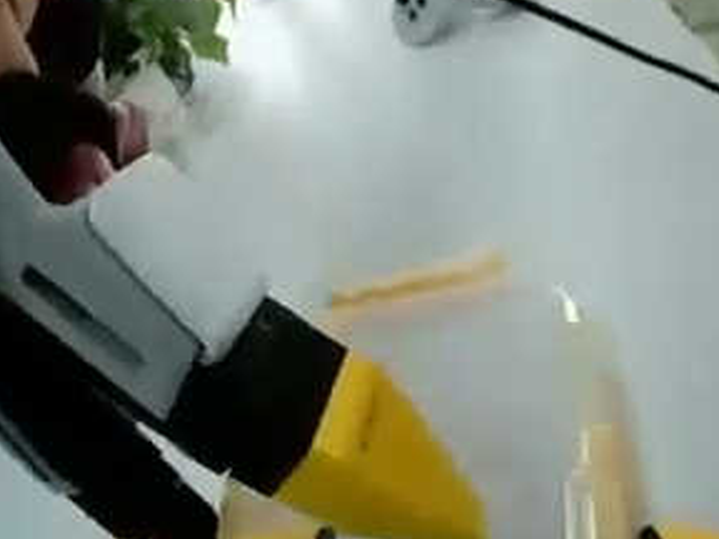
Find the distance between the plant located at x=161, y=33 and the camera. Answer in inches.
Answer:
21.0
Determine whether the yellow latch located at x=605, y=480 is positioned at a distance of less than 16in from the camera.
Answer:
Yes.
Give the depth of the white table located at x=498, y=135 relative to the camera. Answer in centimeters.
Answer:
31.1
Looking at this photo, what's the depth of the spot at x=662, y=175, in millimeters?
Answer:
227
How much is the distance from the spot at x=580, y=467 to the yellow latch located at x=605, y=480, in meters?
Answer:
0.011
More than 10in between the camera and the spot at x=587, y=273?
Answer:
No.
